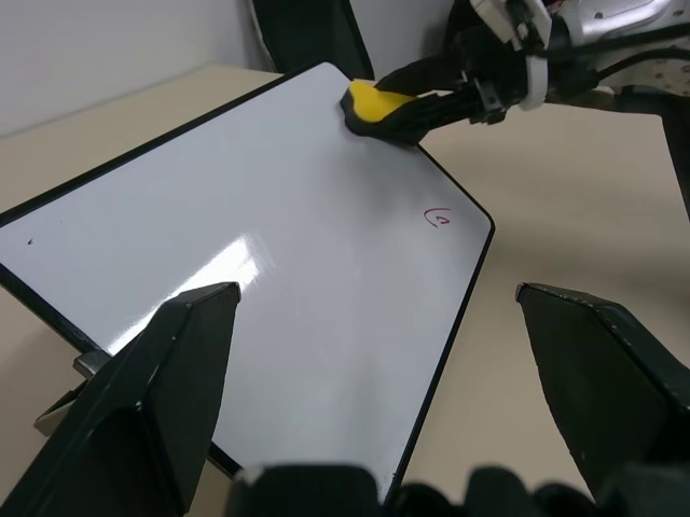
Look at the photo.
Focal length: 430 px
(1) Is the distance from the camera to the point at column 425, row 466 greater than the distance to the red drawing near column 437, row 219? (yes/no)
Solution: No.
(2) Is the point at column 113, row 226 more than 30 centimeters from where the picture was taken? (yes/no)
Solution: No.
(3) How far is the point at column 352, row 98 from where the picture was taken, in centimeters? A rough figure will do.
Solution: 30
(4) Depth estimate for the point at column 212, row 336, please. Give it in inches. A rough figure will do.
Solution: 3
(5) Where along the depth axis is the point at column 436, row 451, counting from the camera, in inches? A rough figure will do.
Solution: 8
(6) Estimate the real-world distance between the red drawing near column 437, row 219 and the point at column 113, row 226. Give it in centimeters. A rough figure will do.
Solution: 21
